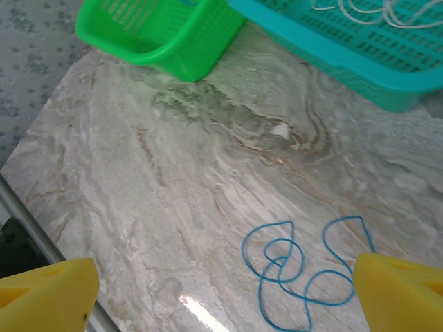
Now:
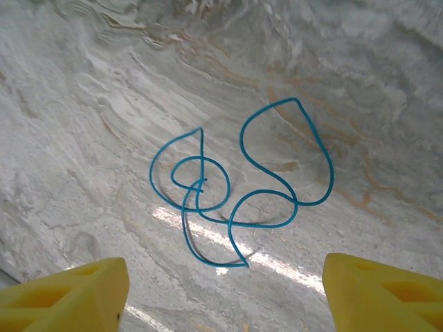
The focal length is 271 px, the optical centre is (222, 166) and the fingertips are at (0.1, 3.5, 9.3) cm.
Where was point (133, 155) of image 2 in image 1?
[231, 229]
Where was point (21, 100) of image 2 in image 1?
[158, 173]
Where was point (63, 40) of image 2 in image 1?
[202, 144]
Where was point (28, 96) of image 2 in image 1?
[165, 172]
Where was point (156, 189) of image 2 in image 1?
[243, 257]
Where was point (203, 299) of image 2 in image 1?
out of view
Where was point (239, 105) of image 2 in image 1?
[317, 213]
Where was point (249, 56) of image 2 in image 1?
[329, 184]
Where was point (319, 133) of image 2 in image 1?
[373, 244]
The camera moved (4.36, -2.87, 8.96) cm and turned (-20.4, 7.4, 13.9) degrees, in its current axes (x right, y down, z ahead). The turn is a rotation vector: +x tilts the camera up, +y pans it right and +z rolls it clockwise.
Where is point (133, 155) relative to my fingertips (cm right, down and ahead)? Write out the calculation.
In image 1: (231, 229)
Lens distortion: small
With the camera's turn undone = (231, 229) rotated by (20.4, -7.4, -13.9) degrees = (199, 132)
Parallax in x = 199 - 133 = 66 px
Pixels from centre = 199 - 222 = -23 px
Depth = (focal length * move right - pixels from centre * move ahead) / parallax = (271 * 4.36 - (-23) * 8.96) / 66 = (1181.56 - (-206.08)) / 66 = 1387.64 / 66 = 21.0 cm
Right of the camera = (x - centre x) * depth / focal length = (133 - 222) * 21.0 / 271 = -6.9 cm
Down from the camera = (y - centre y) * depth / focal length = (155 - 166) * 21.0 / 271 = -0.9 cm
From the fingertips = (right, down, depth) - fingertips = (-6.9, -0.9, 21.0) - (0.1, 3.5, 9.3) = (-7.0, -4.4, 11.7) cm
Between the fingers? no
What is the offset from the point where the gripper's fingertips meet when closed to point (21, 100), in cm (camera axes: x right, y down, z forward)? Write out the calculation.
In image 1: (158, 173)
Lens distortion: small
With the camera's turn undone = (158, 173) rotated by (20.4, -7.4, -13.9) degrees = (107, 94)
Parallax in x = 107 - 21 = 86 px
Pixels from centre = 107 - 222 = -115 px
Depth = (focal length * move right - pixels from centre * move ahead) / parallax = (271 * 4.36 - (-115) * 8.96) / 86 = (1181.56 - (-1030.4)) / 86 = 2211.96 / 86 = 25.7 cm
Right of the camera ≈ -19.3 cm
Down from the camera ≈ -6.3 cm
From the fingertips = (right, down, depth) - fingertips = (-19.3, -6.3, 25.7) - (0.1, 3.5, 9.3) = (-19.4, -9.8, 16.4) cm
Between the fingers? no
